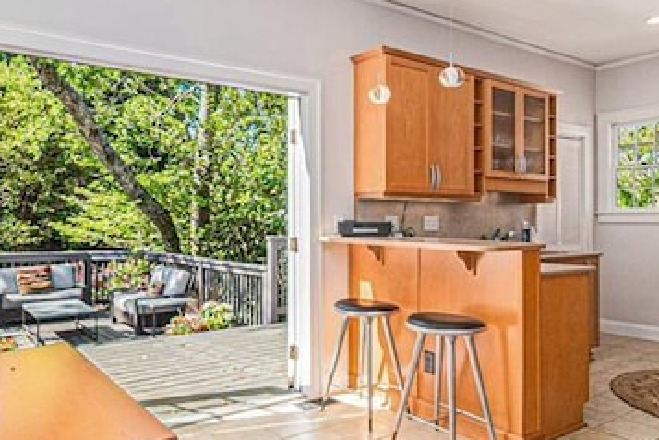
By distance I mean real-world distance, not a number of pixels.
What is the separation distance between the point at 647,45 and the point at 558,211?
1.82 m

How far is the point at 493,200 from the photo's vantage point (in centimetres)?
529

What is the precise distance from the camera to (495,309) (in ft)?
10.2

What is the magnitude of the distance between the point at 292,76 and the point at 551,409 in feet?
8.48

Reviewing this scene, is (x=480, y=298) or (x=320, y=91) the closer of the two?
(x=480, y=298)

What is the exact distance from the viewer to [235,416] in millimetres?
3625

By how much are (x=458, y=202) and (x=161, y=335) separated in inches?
145

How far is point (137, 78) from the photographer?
794 centimetres

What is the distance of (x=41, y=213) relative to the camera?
8.55 m

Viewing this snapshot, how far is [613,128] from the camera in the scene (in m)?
6.16

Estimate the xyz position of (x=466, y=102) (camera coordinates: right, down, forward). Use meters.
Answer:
(1.06, -0.91, 4.38)

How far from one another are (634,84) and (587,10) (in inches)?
70.5

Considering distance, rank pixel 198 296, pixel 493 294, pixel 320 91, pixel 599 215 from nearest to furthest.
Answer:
1. pixel 493 294
2. pixel 320 91
3. pixel 599 215
4. pixel 198 296

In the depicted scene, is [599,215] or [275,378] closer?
[275,378]

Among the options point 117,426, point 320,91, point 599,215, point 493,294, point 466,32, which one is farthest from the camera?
point 599,215

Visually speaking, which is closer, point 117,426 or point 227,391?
point 117,426

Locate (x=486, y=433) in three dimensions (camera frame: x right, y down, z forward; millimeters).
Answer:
(868, 1177, 3163)

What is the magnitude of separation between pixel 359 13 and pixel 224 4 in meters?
1.13

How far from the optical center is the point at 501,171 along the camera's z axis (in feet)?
15.6

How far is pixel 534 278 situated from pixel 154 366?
3.33 metres

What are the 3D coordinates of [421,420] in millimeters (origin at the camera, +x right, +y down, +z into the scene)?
(566, 1225, 3505)

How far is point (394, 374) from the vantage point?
12.5 feet

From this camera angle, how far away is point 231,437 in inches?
130
